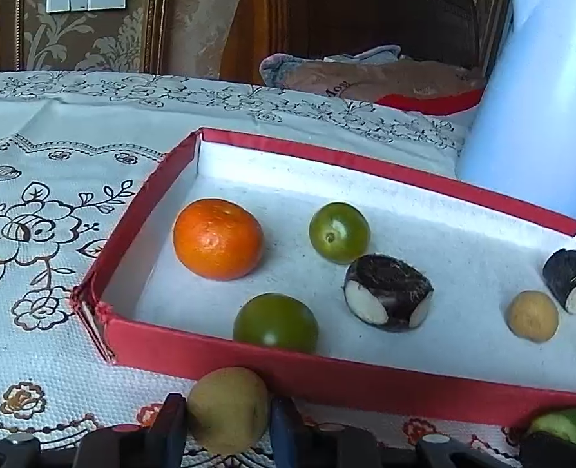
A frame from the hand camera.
Question: Find the distance between the surface at (250, 40) and the camera.
Answer: About 1.131 m

Question: Give an estimate of the distance between the tan fruit @ (228, 409) and the surface at (526, 357).
Answer: About 0.177 m

Question: checking depth order, the surface at (294, 254) or the tan fruit @ (228, 409) nearer the camera?
Answer: The tan fruit @ (228, 409)

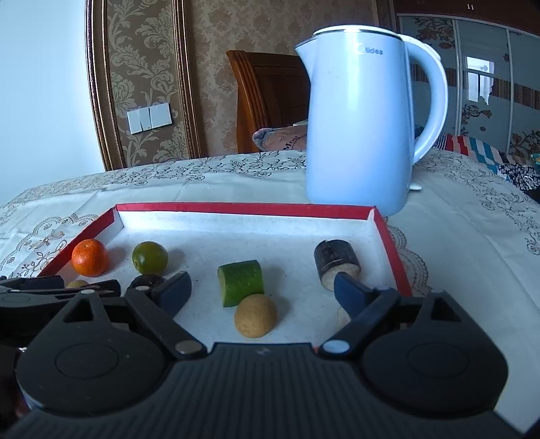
Question: Find the distance between the pale blue kettle @ (365, 128) and the camera.
Answer: About 0.254 m

Question: Give an estimate of the distance between the surface at (248, 74) and the pale blue kettle @ (365, 128).
Answer: About 0.959 m

Question: checking depth order, the surface at (467, 123) or the surface at (243, 25) nearer the camera?
Answer: The surface at (243, 25)

